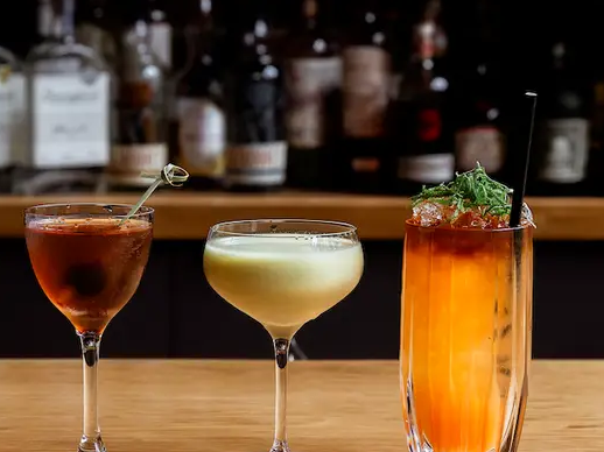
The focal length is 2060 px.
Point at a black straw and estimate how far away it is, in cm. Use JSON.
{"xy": [522, 164], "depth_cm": 119.3}
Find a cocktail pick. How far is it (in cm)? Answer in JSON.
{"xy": [157, 181], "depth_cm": 121.1}
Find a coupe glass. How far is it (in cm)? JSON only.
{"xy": [90, 303], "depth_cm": 122.8}
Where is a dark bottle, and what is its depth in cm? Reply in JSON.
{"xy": [310, 91], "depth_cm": 221.5}
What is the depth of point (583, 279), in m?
2.121
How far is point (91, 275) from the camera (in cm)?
121.8
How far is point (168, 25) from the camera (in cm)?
228.0
